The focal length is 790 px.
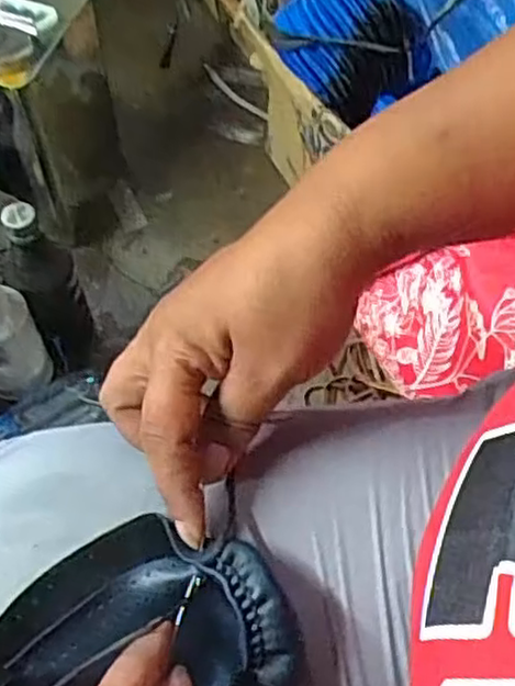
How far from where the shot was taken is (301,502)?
311mm

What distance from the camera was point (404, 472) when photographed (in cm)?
32.0

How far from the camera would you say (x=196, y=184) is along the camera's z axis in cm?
96.8

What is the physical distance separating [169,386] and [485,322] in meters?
0.26

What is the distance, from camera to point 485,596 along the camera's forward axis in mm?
203

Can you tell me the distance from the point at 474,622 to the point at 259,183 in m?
0.80

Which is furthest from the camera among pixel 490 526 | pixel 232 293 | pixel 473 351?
pixel 473 351

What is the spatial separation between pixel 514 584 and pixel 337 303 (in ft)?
0.40

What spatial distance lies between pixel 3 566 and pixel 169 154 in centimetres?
75.6

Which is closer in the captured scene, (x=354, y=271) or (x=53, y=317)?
(x=354, y=271)

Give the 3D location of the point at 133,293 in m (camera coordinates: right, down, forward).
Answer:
(-0.138, -0.054, 0.895)

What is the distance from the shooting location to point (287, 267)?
0.926ft

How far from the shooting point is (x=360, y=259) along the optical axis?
11.22 inches

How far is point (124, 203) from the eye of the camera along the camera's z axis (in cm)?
95.9

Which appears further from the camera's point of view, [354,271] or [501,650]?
[354,271]

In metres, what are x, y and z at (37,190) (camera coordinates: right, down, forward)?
(-0.232, -0.160, 0.866)

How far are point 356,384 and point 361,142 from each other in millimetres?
563

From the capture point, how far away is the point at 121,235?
94.3cm

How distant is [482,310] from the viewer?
1.607 ft

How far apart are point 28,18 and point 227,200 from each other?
280 millimetres

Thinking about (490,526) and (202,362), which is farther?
(202,362)

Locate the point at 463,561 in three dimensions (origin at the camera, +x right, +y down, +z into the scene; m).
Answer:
(0.060, 0.063, 0.220)

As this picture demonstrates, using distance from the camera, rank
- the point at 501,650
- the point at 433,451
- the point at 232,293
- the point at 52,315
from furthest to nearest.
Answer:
the point at 52,315 → the point at 433,451 → the point at 232,293 → the point at 501,650
